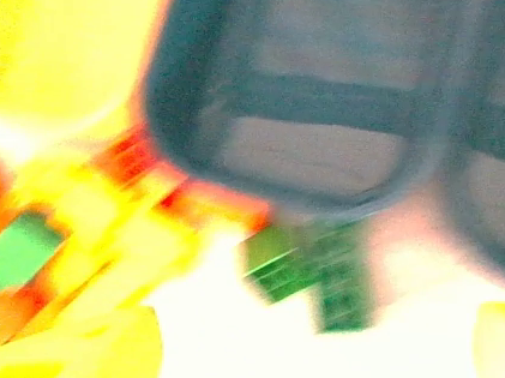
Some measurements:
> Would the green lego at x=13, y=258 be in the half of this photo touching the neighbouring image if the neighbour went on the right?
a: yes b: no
b: no
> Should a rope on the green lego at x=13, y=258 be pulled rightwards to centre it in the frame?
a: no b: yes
b: yes
